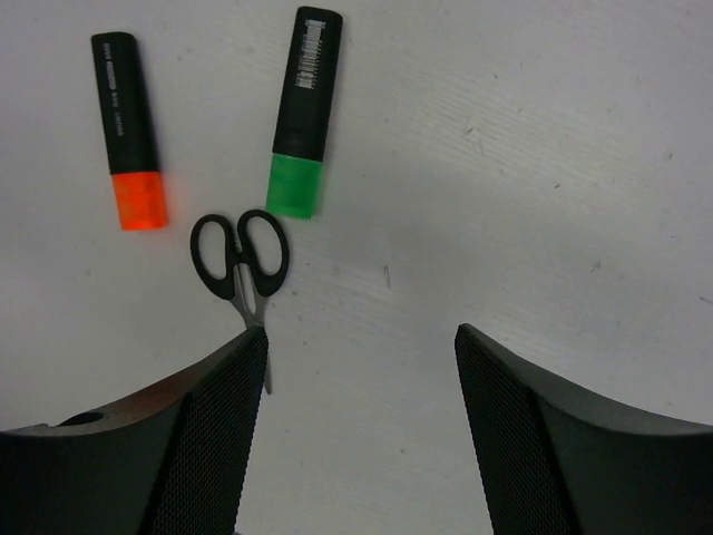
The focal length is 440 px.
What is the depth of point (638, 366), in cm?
24.8
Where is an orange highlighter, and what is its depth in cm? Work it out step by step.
Location: (129, 138)
Edge pixels: (111, 32), (145, 228)
Size in pixels = √((145 − 111)² + (228 − 32)²) = 199 px
True size ≈ 10.4 cm
Depth = focal length × true size ÷ size in pixels = 440 × 10.4 ÷ 199 = 23.0 cm
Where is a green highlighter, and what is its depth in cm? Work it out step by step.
Location: (308, 89)
Edge pixels: (280, 108), (329, 116)
Size in pixels = √((329 − 280)² + (116 − 108)²) = 50 px
True size ≈ 2.5 cm
Depth = focal length × true size ÷ size in pixels = 440 × 2.5 ÷ 50 = 22.0 cm
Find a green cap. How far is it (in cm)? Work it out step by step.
Location: (293, 188)
Edge pixels: (289, 215), (297, 157)
Size in pixels = √((297 − 289)² + (215 − 157)²) = 59 px
True size ≈ 3.0 cm
Depth = focal length × true size ÷ size in pixels = 440 × 3.0 ÷ 59 = 22.4 cm
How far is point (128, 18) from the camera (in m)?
0.234
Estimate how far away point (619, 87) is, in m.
0.216
